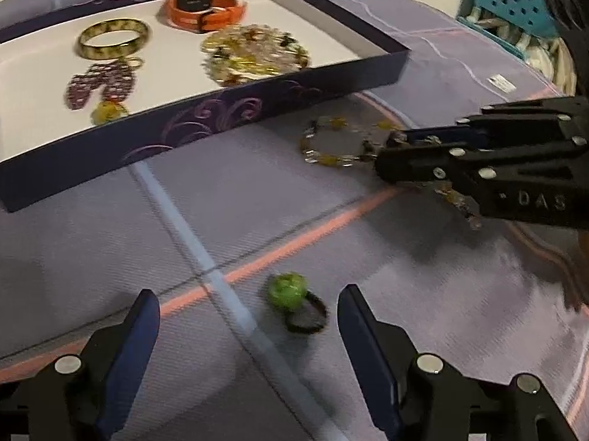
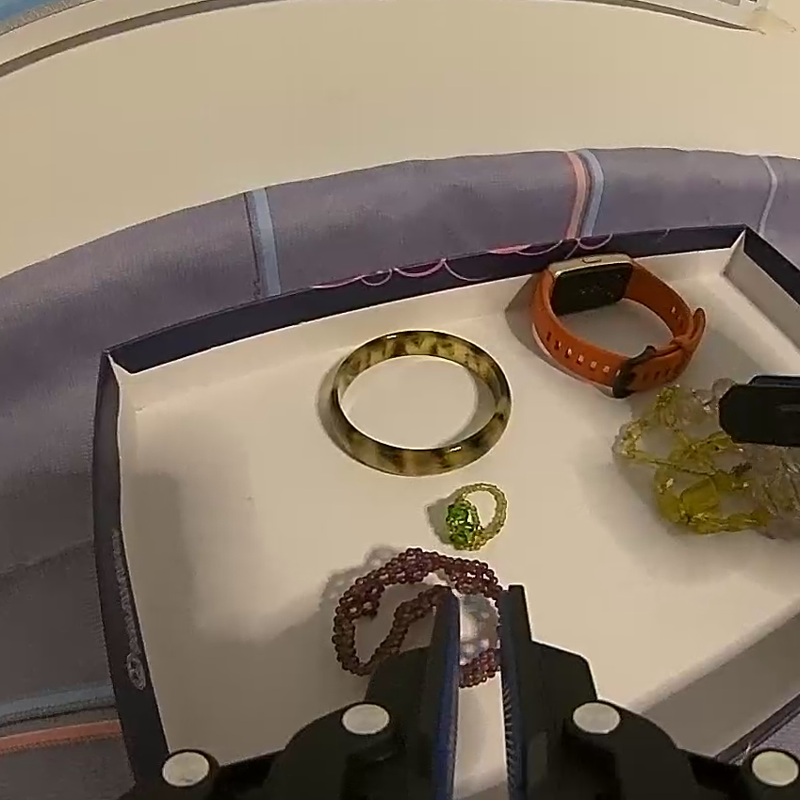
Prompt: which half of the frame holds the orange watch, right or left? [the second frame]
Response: right

